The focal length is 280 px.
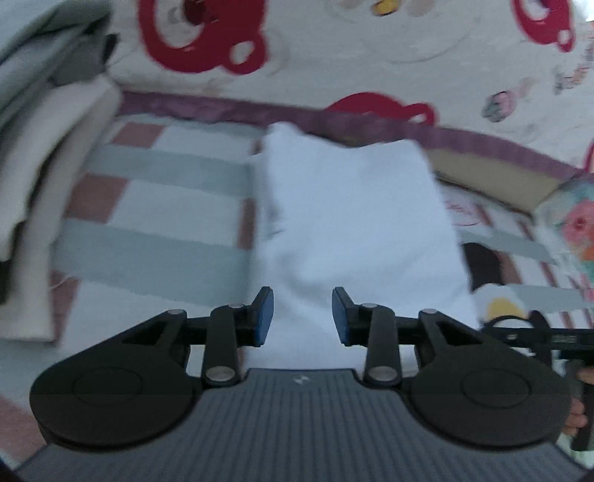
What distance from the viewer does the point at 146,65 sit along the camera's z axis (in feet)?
1.085

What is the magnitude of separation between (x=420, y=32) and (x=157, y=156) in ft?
1.379

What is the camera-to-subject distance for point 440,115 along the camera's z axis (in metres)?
0.422

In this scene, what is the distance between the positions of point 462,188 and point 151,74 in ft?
1.966

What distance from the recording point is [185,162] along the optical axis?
0.964ft

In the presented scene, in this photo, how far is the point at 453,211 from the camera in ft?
1.326

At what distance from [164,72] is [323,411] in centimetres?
46.5

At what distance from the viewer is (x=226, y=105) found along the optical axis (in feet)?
1.311

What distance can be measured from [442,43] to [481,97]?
0.433ft

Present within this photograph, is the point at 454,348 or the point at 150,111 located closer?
the point at 454,348

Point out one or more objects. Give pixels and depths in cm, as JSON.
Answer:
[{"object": "purple-trimmed bear quilt", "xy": [334, 48], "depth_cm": 35.3}, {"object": "checked blanket", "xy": [163, 208], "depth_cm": 23.9}]

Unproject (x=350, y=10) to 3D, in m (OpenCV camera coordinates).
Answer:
(0.074, -0.319, 0.308)

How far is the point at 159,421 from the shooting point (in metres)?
0.042

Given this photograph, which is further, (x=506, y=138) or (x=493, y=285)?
(x=506, y=138)

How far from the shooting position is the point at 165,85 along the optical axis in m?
0.360

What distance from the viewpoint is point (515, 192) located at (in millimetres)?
549

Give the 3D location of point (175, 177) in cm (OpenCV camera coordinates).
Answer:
(-13.3, -5.4, 27.2)

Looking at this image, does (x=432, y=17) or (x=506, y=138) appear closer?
(x=432, y=17)
